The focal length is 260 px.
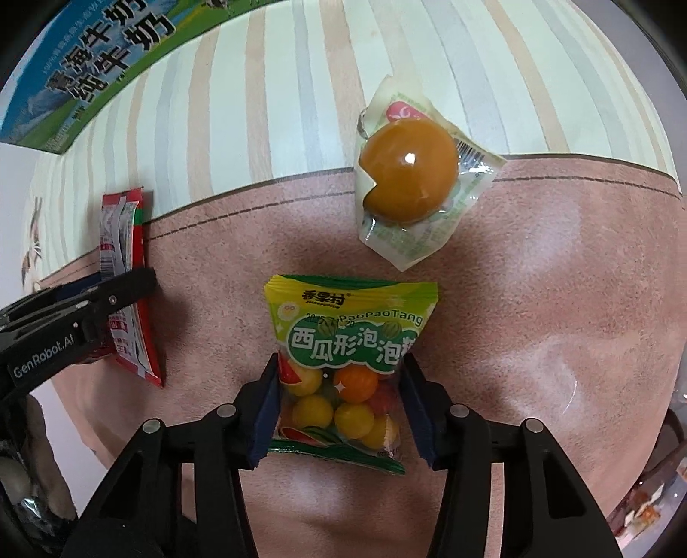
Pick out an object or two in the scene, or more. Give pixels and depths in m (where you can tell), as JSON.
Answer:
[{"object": "tablecloth", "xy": [537, 301], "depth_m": 0.099}, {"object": "green bubble-gum bag", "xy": [348, 356], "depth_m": 0.095}, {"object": "sealed orange jelly snack", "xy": [408, 172]}]

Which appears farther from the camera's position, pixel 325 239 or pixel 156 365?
pixel 156 365

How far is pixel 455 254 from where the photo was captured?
0.10 m

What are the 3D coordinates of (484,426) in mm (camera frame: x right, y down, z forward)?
(43, 42, 64)

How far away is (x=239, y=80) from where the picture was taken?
0.09m

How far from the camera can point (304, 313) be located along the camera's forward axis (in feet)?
0.31

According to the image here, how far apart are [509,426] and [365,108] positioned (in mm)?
130

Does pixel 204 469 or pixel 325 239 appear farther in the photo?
pixel 325 239

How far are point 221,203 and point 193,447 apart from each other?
0.10m

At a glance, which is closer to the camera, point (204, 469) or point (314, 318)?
point (204, 469)

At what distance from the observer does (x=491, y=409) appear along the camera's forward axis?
0.11 metres

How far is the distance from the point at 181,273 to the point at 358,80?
0.13m

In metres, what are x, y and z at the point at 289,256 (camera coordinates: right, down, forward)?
(-0.022, -0.014, 0.111)

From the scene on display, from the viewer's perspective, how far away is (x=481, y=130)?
8.4cm

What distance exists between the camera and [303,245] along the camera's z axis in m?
0.11

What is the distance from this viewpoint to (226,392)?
13.5 centimetres

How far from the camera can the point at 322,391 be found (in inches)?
3.81

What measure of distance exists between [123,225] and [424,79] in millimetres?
176
